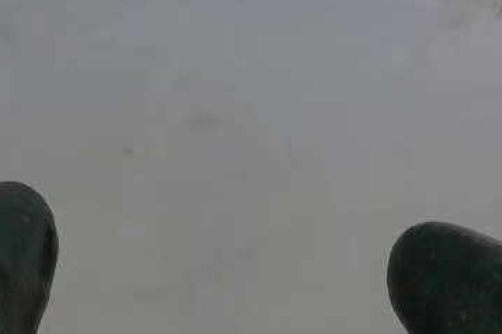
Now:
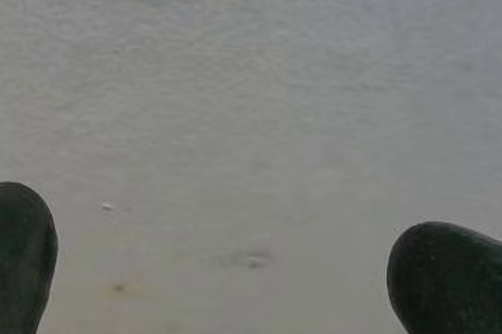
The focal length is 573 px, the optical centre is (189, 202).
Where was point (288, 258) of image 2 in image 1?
[189, 119]
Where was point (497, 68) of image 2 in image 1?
[270, 0]
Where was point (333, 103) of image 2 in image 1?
[200, 23]
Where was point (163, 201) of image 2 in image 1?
[120, 86]
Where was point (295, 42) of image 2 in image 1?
out of view
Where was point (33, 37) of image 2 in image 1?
out of view
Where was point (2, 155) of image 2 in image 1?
[35, 62]
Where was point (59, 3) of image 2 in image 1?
out of view
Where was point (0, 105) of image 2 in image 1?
[37, 33]
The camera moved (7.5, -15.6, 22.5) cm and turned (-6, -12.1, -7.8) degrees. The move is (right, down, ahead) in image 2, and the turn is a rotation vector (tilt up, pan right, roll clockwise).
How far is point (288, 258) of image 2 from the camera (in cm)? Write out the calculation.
In image 1: (189, 119)
Lens distortion: small
With the camera's turn undone = (189, 119) rotated by (6, 12.1, 7.8) degrees = (329, 63)
Shift in y = 63 - 258 = -195 px
Pixels from centre = 63 - 202 = -139 px
Depth = (focal length · move down - pixels from centre · move ahead) / shift = (573 · (-15.6) - (-139) · 22.5) / (-195) = (-8938.8 - (-3127.5)) / (-195) = -5811.3 / (-195) = 29.8 cm
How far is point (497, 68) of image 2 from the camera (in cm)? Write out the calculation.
In image 1: (270, 0)
Lens distortion: small
With the camera's turn undone = (270, 0) rotated by (6, 12.1, 7.8) degrees = (441, -62)
Shift in y = -62 - 68 = -130 px
Pixels from centre = -62 - 202 = -264 px
Depth = (focal length · move down - pixels from centre · move ahead) / shift = (573 · (-15.6) - (-264) · 22.5) / (-130) = (-8938.8 - (-5940)) / (-130) = -2998.8 / (-130) = 23.1 cm
